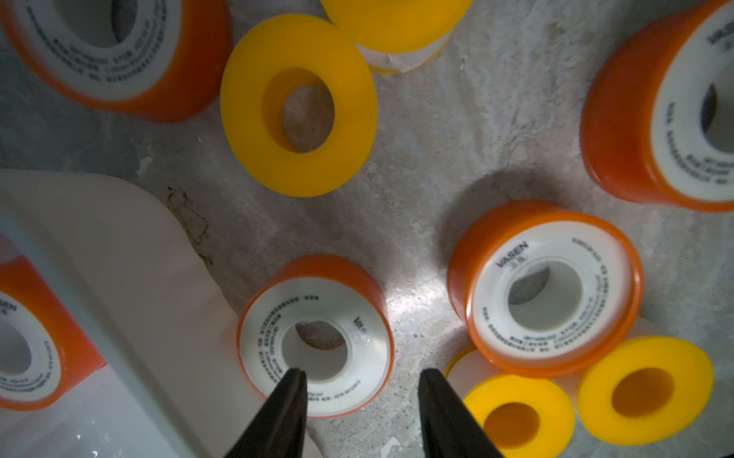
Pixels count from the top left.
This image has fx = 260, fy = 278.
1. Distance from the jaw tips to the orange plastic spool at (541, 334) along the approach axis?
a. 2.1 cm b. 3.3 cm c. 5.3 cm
a. 2.1 cm
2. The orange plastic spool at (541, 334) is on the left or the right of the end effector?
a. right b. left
a. right
